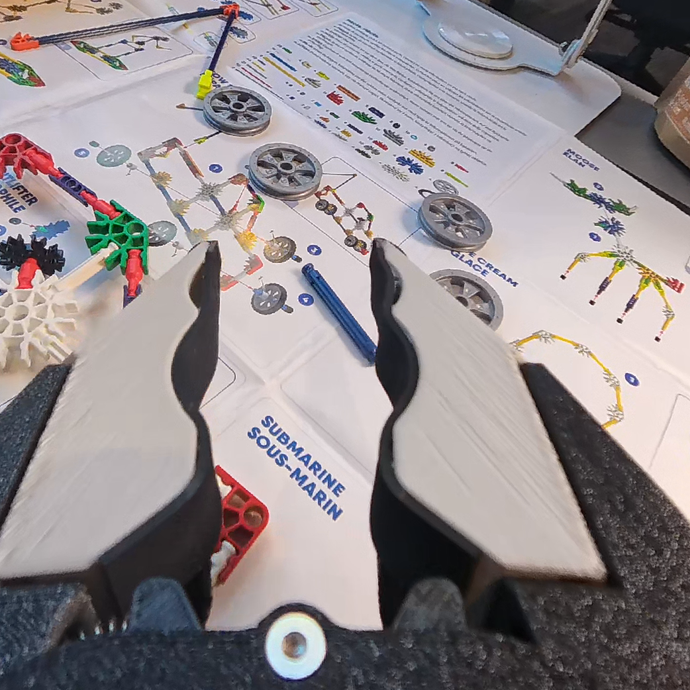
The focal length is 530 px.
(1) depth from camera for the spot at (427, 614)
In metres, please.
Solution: ~0.061 m.
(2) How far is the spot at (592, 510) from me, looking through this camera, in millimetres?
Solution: ~74 mm.
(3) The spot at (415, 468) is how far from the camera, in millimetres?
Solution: ~77 mm.
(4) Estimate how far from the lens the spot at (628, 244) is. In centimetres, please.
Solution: ~30.9 cm.
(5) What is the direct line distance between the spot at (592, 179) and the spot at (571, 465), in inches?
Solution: ~12.2 in.
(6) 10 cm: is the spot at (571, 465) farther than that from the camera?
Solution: No.
